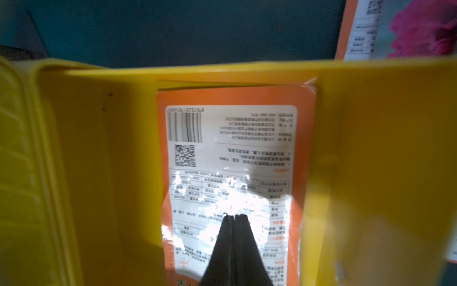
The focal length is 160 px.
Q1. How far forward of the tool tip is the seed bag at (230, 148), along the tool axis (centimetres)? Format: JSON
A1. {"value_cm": 4.5}

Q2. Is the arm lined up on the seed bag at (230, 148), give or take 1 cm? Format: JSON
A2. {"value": false}

